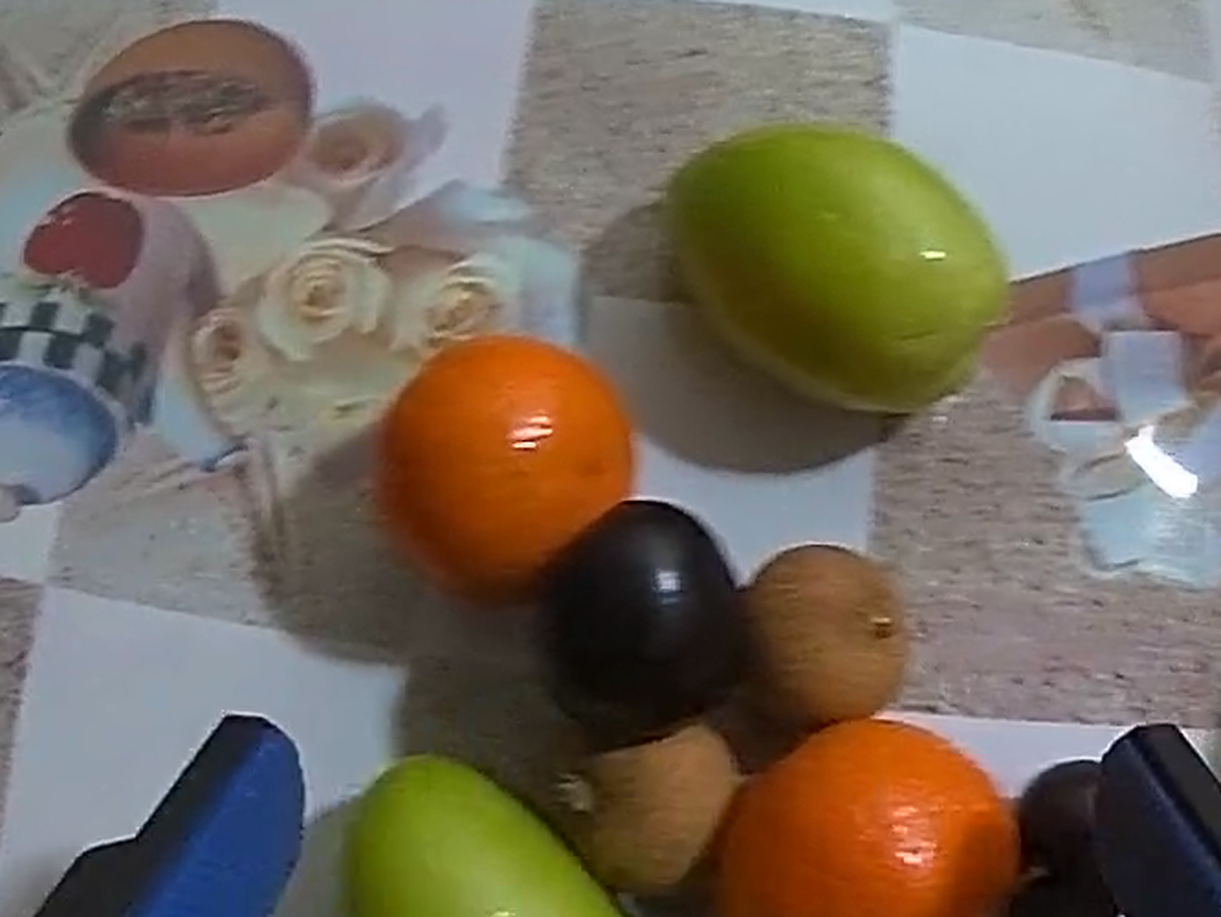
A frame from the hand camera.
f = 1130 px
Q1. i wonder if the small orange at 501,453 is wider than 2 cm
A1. Yes

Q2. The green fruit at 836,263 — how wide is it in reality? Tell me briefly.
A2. 5.2 cm or so.

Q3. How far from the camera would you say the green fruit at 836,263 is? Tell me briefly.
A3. Around 15.2 cm.

